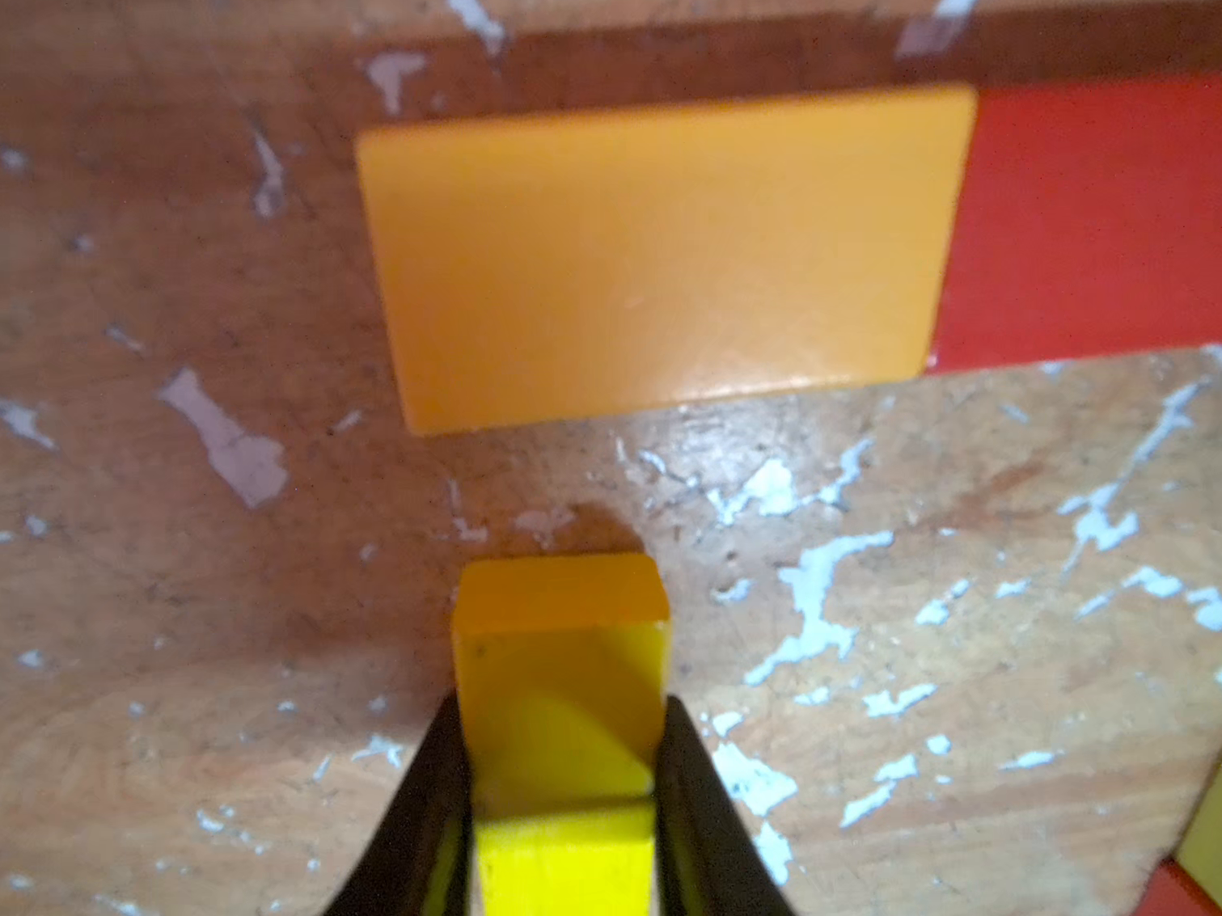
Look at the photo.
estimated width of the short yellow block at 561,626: 2.8 cm
